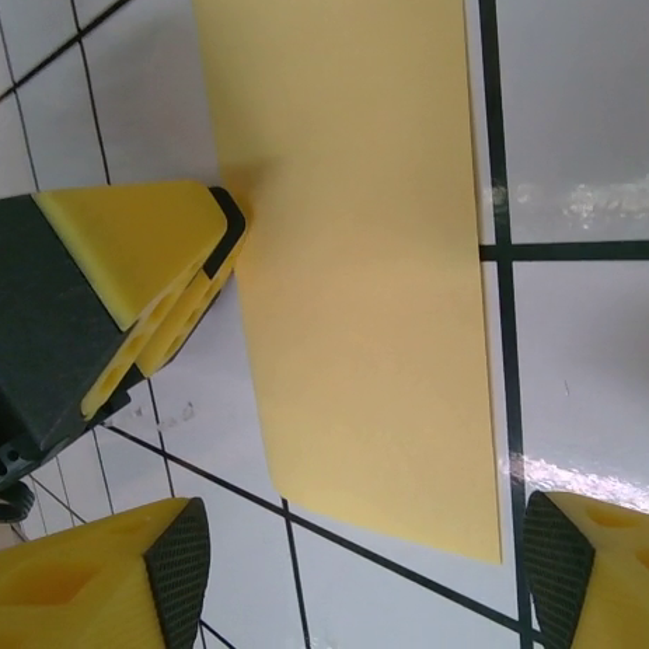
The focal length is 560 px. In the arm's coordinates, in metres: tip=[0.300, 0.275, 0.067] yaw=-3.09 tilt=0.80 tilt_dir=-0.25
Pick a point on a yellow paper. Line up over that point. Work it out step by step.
Yellow paper: at (337, 74)
Spot straight below the gripper: (527, 420)
Offset right in the picture ~ -0.057 m
Offset up in the picture ~ 0.083 m
Picture right, in the arm's axes = (cos(yaw), sin(yaw)) = (cos(-3.09), sin(-3.09)) = (-0.999, -0.052)
Picture up, in the arm's axes = (-sin(yaw), cos(yaw)) = (0.052, -0.999)
Move = offset right * picture right + offset up * picture up = -0.057 * (-0.999, -0.052) + 0.083 * (0.052, -0.999) = (0.061, -0.080) m
New position = tip + move = (0.300, 0.275) + (0.061, -0.080) = (0.361, 0.195) m
Length of the move = sqrt(0.061**2 + (-0.080)**2) = 0.101 m
Lined up before the move (within 0.02 m)? 0.101 >= 0.02, so no
